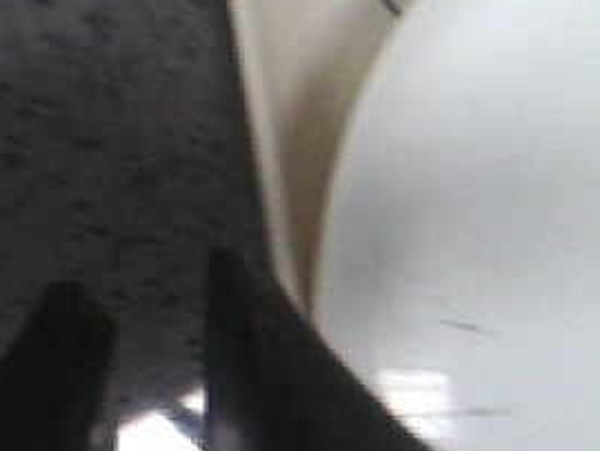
In the real scene, pixel [474, 85] and pixel [525, 412] are separated by 0.057 m, point to point.
In the real scene, pixel [545, 234] and pixel [323, 198] are separated by 0.042 m, point to point.
In the real scene, pixel [401, 445] and pixel [336, 143] are separated by 0.104 m, point to point.
Pixel [525, 412] appears at a camera distance of 0.202 m.
In camera coordinates, pixel [336, 143] has a depth of 0.186 m.
Behind pixel [401, 445], at a greater camera distance, sits pixel [105, 261], by 0.098 m.
